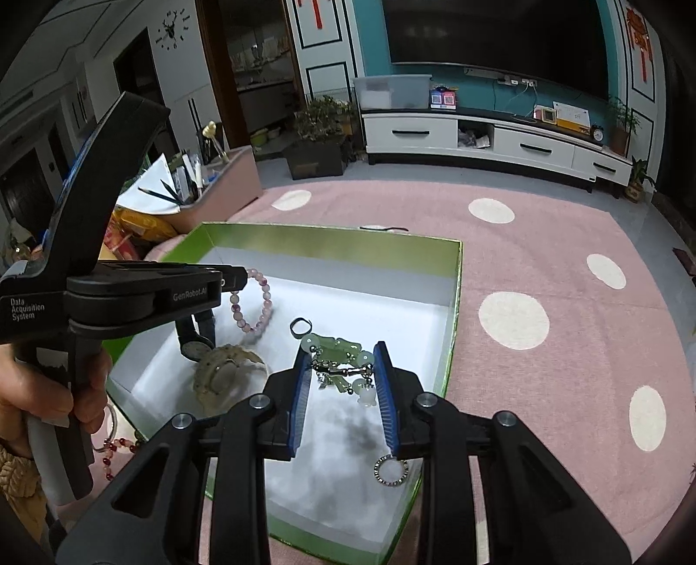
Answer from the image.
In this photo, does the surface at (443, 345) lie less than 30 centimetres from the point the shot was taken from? yes
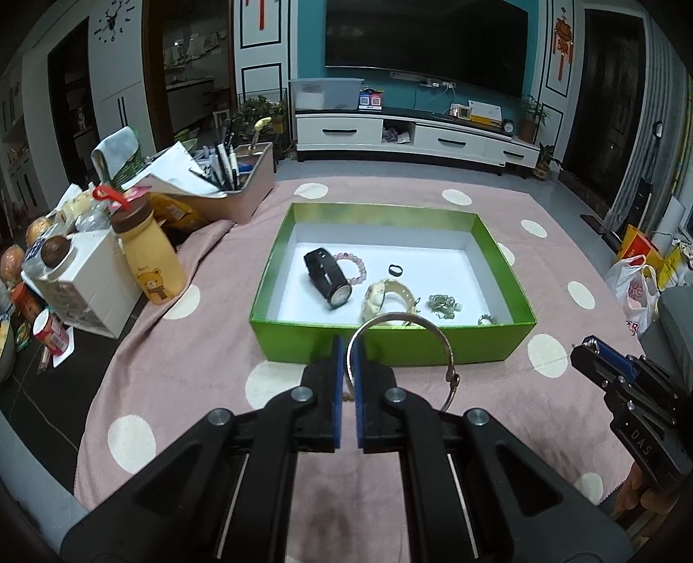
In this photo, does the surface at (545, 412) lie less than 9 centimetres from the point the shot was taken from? no
